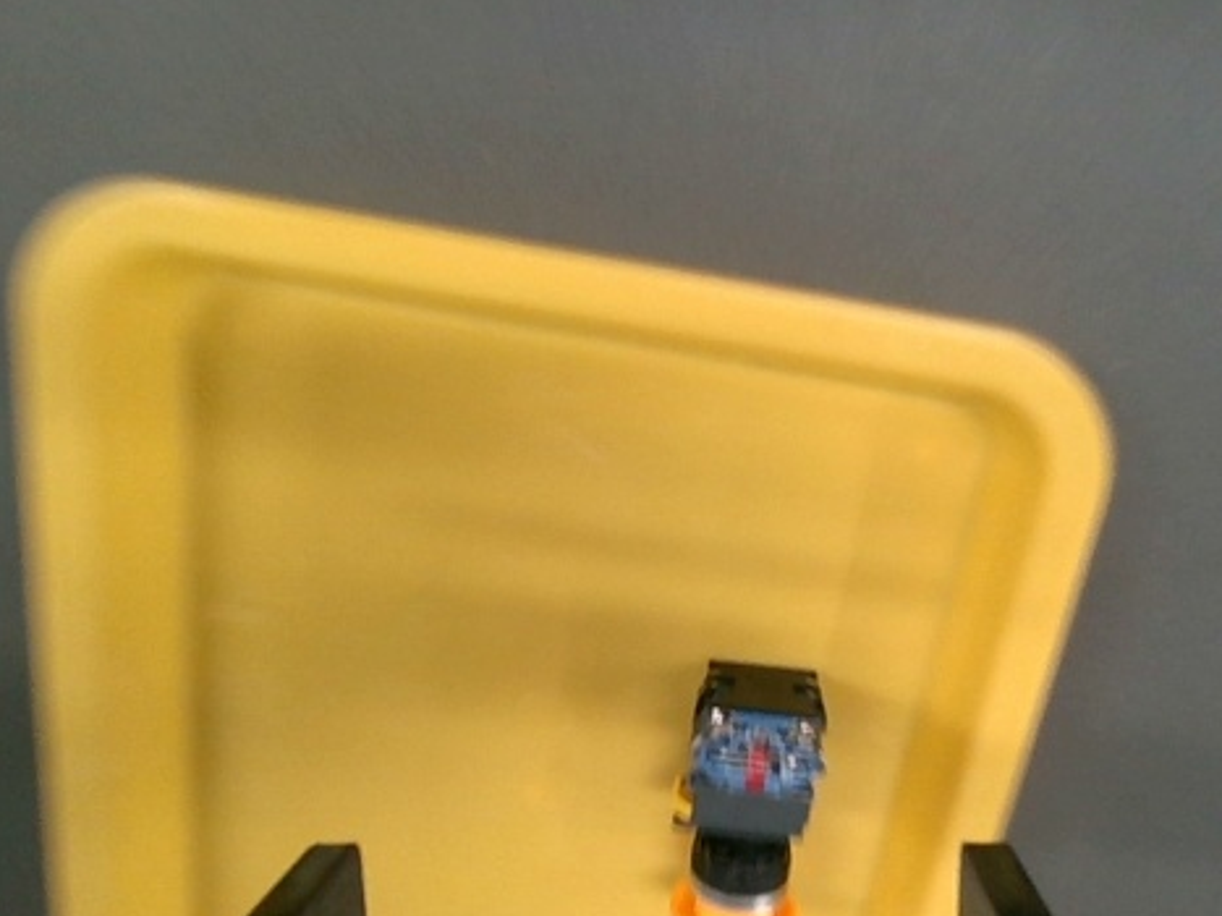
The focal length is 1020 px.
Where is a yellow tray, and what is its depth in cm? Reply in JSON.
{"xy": [406, 511], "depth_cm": 28.2}
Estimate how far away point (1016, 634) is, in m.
0.263
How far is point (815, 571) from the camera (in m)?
0.284
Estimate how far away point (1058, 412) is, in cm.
24.2
